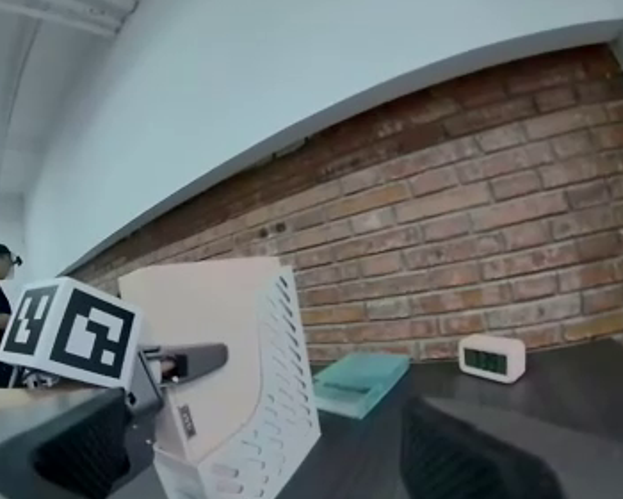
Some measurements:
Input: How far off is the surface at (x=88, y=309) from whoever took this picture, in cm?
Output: Approximately 14.1 cm.
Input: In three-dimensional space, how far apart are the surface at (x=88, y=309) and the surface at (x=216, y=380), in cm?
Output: Close to 16.7 cm.
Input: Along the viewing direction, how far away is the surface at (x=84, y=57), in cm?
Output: Close to 146.2 cm.
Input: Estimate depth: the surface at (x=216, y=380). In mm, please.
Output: Close to 262 mm.
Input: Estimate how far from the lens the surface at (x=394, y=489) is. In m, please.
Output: Somewhere near 0.281 m.
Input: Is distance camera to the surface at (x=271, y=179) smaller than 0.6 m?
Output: No
